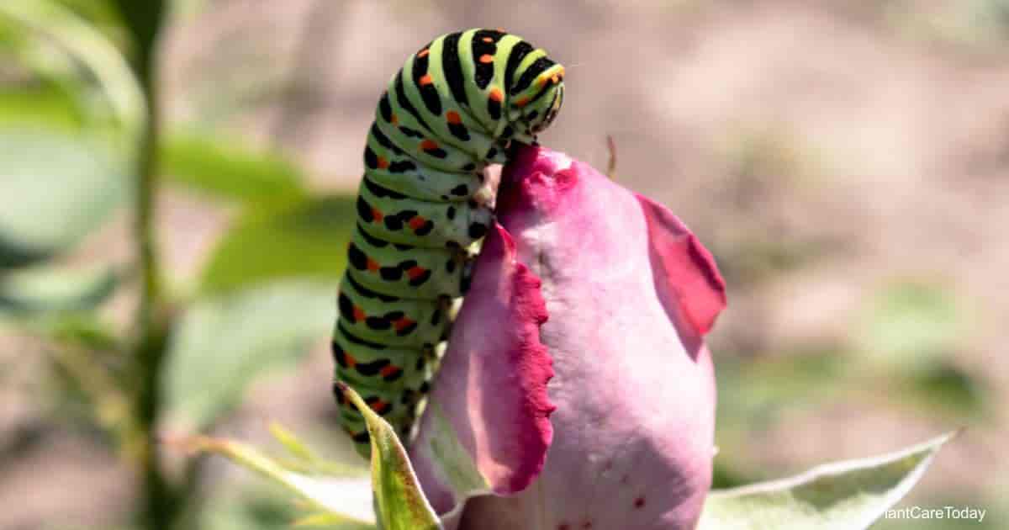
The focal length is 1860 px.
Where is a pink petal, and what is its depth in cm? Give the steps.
Position in the image: (489, 387)
Edge pixels: (451, 508), (505, 231)
Span in the image = sqrt((505 - 451)^2 + (508 - 231)^2) = 282 px
Physical span: about 2.2 cm
Depth = focal length * physical span / span in the image = 1860 * 2.2 / 282 = 14.5 cm
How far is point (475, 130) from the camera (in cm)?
15.3
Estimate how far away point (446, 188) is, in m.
0.155
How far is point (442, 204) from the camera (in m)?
0.155
